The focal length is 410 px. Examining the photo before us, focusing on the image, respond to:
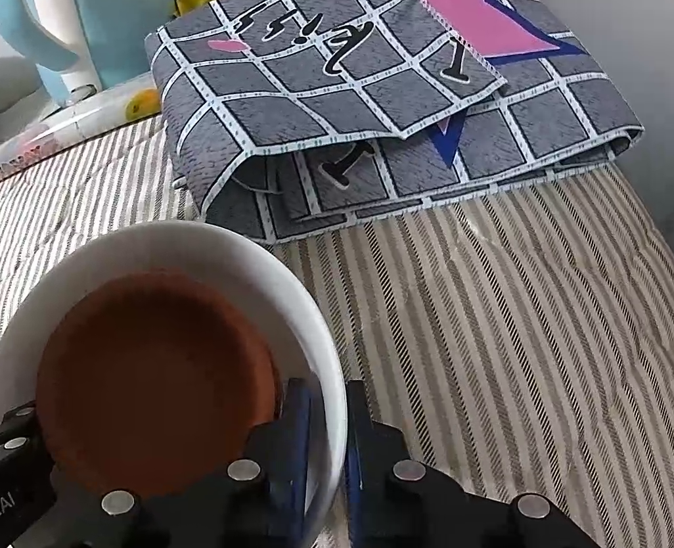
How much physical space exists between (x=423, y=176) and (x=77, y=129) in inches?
9.82

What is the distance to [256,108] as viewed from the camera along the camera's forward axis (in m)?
0.163

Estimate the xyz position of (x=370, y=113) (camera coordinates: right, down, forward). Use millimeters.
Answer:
(17, -81, 192)

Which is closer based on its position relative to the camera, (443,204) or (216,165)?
(216,165)

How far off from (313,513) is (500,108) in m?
0.211

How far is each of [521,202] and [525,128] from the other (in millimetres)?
41

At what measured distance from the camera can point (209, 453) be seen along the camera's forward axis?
0.106m

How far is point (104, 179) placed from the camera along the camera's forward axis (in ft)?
0.768

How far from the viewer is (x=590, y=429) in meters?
0.132

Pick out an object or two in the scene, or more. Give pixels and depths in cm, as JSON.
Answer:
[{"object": "white bowl", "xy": [193, 248], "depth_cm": 12.5}, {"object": "folded grey checked cloth", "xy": [383, 103], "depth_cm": 19.6}, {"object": "brown clay bowl", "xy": [154, 366], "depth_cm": 11.6}]

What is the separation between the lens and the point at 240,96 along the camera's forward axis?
0.167 metres

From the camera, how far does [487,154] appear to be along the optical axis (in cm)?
19.7

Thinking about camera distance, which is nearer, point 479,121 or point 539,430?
point 539,430

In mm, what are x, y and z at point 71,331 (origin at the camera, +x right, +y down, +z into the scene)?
(-80, 17, 103)

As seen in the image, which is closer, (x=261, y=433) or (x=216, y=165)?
(x=261, y=433)

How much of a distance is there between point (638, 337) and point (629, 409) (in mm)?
37

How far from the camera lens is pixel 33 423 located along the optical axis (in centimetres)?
9.0

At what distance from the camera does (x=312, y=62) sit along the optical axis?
0.205 meters
